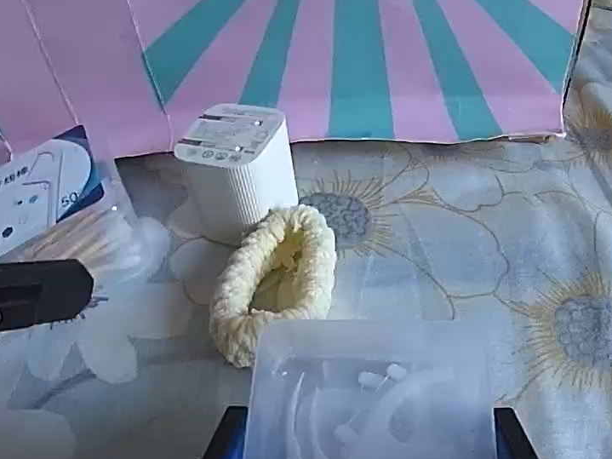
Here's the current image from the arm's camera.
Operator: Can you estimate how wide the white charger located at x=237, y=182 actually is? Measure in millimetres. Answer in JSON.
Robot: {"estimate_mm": 32}
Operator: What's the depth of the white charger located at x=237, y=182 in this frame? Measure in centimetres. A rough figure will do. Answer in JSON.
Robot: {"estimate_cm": 14}
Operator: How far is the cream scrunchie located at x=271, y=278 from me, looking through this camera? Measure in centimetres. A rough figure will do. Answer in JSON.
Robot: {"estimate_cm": 15}
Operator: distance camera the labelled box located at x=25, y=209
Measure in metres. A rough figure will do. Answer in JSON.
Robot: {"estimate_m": 0.14}
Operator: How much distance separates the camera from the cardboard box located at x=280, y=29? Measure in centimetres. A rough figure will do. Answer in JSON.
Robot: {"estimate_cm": 15}
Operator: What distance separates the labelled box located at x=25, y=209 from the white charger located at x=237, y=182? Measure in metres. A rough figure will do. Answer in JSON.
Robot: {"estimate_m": 0.07}
